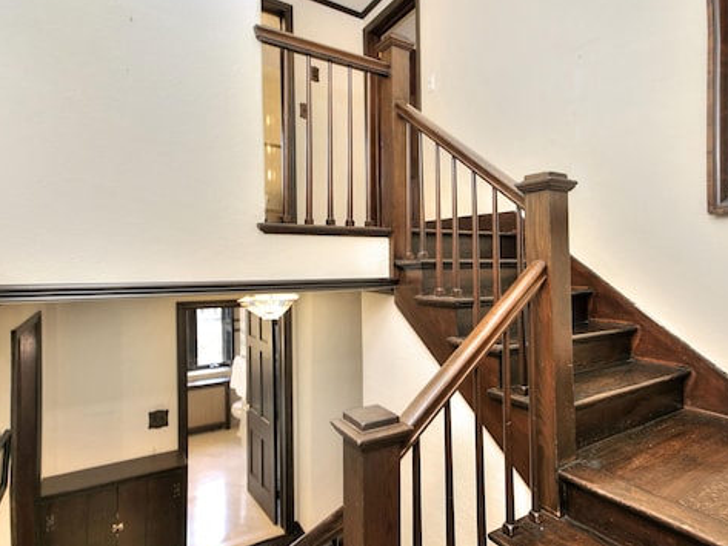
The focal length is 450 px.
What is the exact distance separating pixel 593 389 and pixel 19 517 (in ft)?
10.2

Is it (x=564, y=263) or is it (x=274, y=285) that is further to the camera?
(x=274, y=285)

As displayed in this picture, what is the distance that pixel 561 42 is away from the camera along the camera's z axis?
246 cm

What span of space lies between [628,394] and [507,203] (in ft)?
4.99

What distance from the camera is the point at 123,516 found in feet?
11.3

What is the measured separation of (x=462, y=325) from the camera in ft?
6.01

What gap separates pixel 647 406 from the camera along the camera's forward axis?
1648 millimetres

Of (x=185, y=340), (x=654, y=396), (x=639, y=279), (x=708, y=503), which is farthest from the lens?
(x=185, y=340)

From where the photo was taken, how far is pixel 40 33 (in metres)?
1.77

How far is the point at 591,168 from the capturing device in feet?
7.54

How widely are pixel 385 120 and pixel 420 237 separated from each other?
24.3 inches

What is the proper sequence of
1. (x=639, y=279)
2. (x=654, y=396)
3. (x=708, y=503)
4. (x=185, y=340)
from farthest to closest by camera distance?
(x=185, y=340) → (x=639, y=279) → (x=654, y=396) → (x=708, y=503)

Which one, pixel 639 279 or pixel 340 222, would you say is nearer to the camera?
pixel 639 279

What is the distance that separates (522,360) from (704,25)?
5.44 ft

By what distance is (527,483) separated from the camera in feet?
4.72

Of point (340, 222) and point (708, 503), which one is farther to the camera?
point (340, 222)

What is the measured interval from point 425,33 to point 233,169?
7.83 feet

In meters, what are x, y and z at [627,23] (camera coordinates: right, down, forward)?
(1.28, -1.20, 2.13)

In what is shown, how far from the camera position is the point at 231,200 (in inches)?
80.3

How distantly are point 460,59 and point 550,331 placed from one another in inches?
102

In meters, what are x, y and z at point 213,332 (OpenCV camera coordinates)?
(-2.57, 1.06, 8.00)

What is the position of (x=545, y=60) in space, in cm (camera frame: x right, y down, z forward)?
(105, -121, 256)

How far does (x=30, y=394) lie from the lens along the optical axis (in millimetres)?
2793
